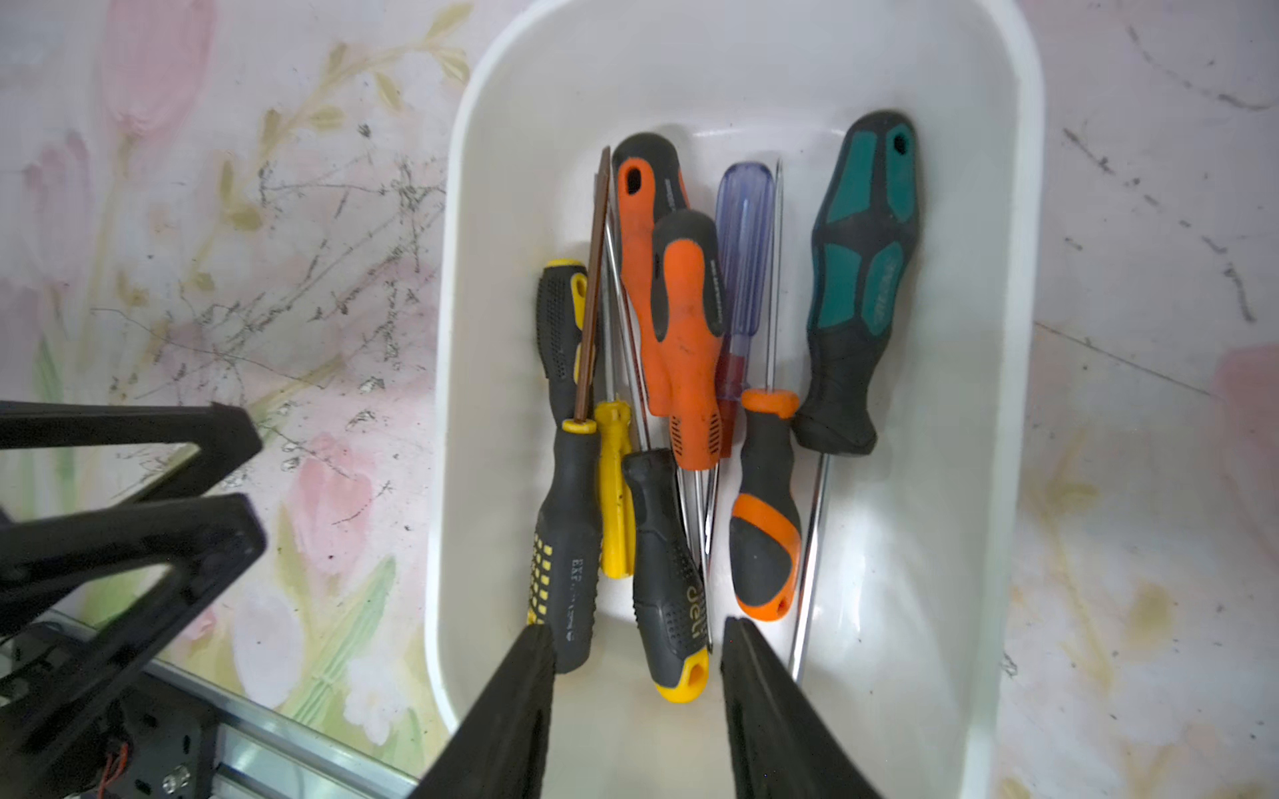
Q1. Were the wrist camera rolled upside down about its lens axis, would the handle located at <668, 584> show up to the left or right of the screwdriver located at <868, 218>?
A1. right

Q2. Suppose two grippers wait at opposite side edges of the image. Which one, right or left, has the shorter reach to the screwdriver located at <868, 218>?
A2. right

